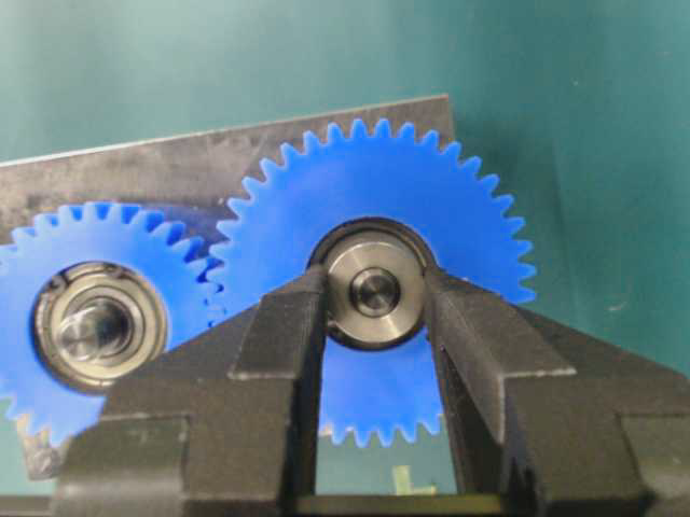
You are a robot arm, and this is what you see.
| distance from the shaft at (376,292) to the silver washer at (347,312) | 1 centimetre |
| depth at the blue gear at (465,215) | 18 centimetres |
| point (629,80) vs point (86,366) depth delta | 6 centimetres |
| point (480,195) z distance from camera | 18 centimetres |
| the silver washer at (347,312) camera range | 17 centimetres |
| the shaft at (376,292) depth | 17 centimetres |
| less depth (point (74,94) vs point (132,494)) | point (132,494) |
| farther object (point (79,340) | point (648,138)) | point (648,138) |
